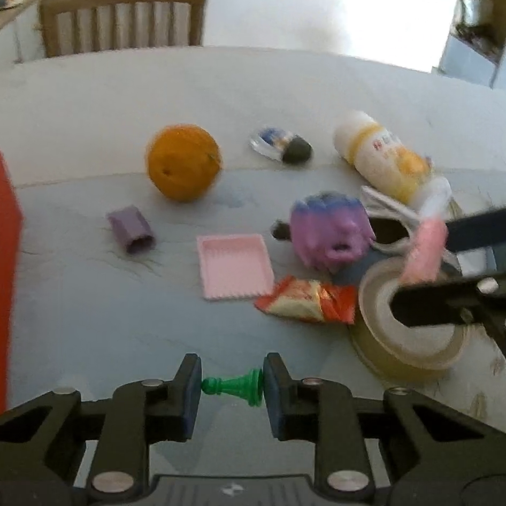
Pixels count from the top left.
Question: Does the purple toy sit sideways between the orange at 183,162 and the image's right edge?
Answer: yes

Question: Knock the red snack packet at 308,300 into the orange at 183,162: which way does the orange at 183,162 go on camera, left or right?
Answer: left

